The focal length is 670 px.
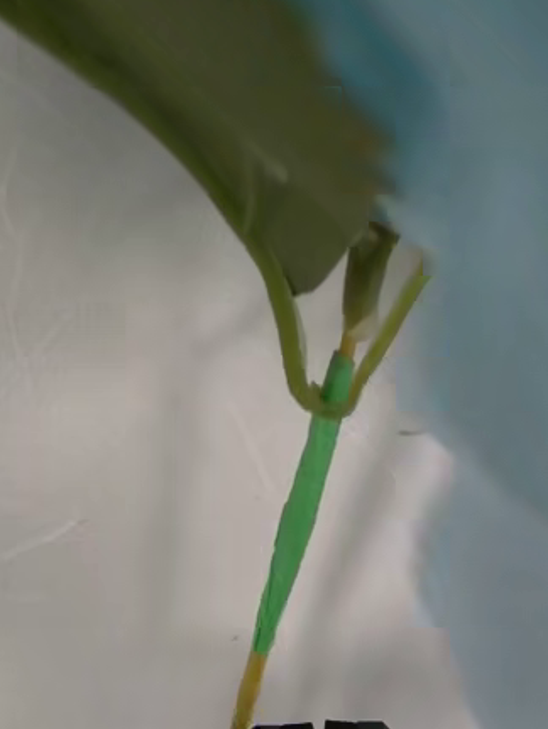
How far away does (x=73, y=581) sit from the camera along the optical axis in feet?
0.357

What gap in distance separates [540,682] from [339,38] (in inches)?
4.36

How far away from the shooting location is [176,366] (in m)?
0.102

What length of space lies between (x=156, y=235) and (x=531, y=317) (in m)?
0.057

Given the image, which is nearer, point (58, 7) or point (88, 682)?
point (58, 7)

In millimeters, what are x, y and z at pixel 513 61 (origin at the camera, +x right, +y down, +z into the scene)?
(33, -42, 93)

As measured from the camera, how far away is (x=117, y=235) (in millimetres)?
98

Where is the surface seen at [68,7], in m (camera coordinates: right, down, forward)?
(-0.026, -0.045, 0.089)

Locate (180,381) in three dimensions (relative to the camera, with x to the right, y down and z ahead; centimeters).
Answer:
(-1.4, 0.3, 10.2)

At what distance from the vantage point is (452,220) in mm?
98

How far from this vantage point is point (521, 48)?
0.093 metres

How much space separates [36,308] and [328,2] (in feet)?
0.193

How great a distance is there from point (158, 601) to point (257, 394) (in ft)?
0.129

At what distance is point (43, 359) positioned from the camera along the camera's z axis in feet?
0.333

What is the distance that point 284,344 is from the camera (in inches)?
3.98

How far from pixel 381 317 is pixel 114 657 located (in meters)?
0.073

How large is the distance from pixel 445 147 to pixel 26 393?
0.235ft

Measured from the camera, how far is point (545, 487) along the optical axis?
0.348 ft

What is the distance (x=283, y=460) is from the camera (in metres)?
0.105
